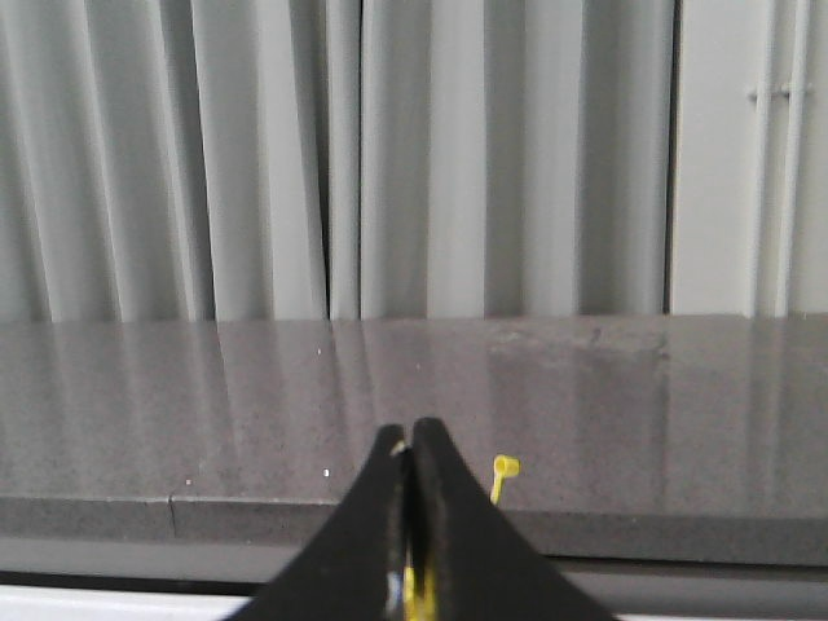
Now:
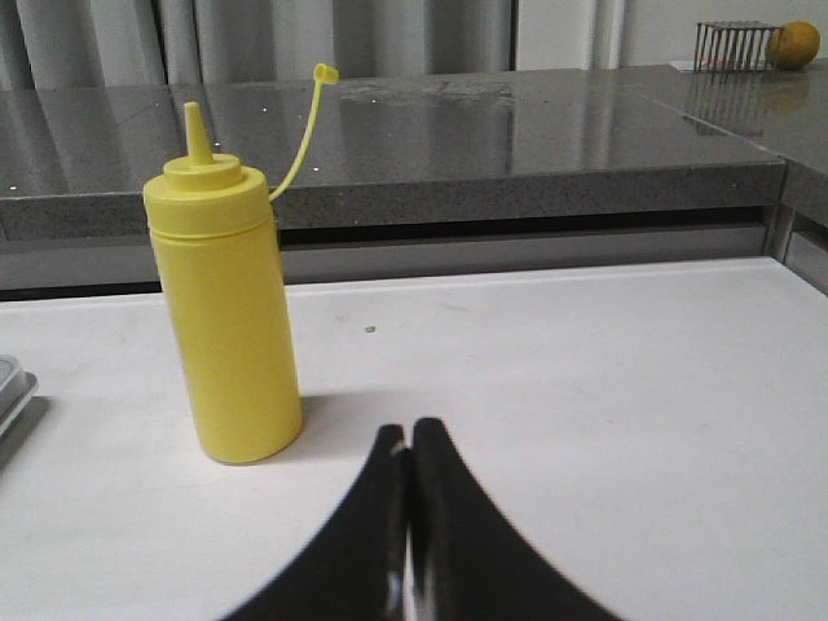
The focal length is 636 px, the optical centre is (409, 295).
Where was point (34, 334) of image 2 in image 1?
out of view
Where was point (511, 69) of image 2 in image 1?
[666, 308]
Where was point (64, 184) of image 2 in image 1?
[233, 479]
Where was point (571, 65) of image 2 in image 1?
[732, 308]
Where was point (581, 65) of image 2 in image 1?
[744, 309]
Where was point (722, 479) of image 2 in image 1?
out of view
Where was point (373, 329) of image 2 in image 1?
out of view
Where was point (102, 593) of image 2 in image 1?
out of view
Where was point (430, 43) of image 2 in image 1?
[579, 285]
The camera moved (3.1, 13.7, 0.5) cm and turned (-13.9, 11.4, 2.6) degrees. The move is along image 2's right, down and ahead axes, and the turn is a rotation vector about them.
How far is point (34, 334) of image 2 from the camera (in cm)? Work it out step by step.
Match in image 1: out of view, so can't triangulate
Estimated depth ≈ 52.9 cm
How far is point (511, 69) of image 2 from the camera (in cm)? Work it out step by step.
Match in image 1: (666, 308)
Lens distortion: small
Corrected for the turn = (666, 308) rotated by (13.9, -11.4, -2.6) degrees = (529, 146)
Parallax in y = 146 − 69 = 77 px
Pixels from centre = 146 − 295 = -149 px
Depth = (focal length × move down − pixels from centre × move ahead) ÷ parallax = (636 × 13.7 − (-149) × 0.5) ÷ 77 = (8713.2 − (-74.5)) ÷ 77 = 8787.7 ÷ 77 = 114.1 cm
